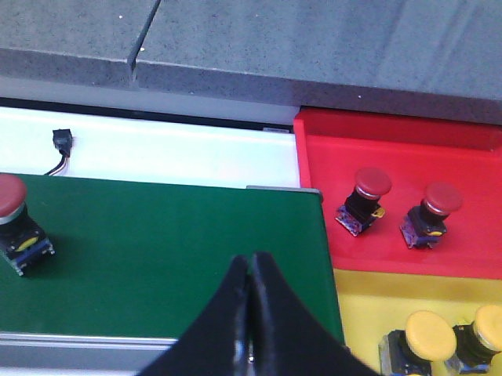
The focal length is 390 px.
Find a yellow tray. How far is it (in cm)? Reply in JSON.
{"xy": [377, 301], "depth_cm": 38.9}
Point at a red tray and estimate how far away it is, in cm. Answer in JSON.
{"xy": [420, 152], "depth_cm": 55.2}
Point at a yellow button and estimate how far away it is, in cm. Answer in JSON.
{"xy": [431, 338], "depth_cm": 29.0}
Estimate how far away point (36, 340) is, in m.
0.275
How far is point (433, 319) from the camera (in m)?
0.301
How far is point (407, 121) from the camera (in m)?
0.532
